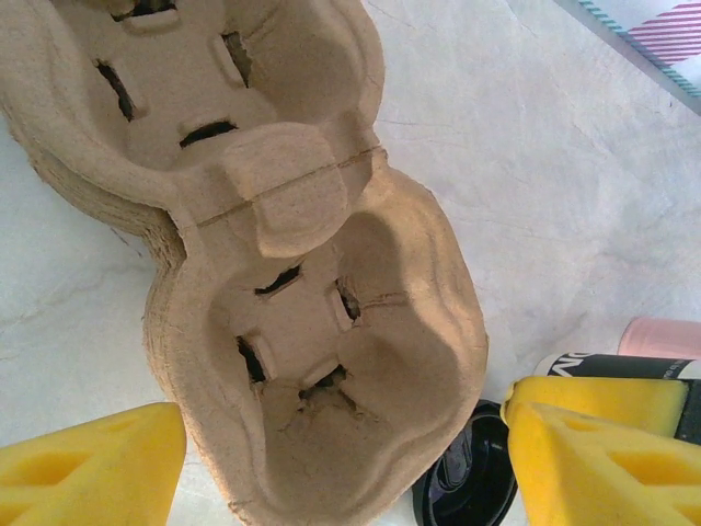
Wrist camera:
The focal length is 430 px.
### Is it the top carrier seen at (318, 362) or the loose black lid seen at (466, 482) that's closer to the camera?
The top carrier

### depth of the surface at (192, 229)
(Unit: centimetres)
10.8 centimetres

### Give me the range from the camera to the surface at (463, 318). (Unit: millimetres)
158 millimetres

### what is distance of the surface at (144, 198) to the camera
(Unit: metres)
0.103 metres

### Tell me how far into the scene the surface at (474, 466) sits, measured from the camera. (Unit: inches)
10.8 inches

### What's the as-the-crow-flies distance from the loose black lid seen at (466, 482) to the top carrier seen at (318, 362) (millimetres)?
162 millimetres

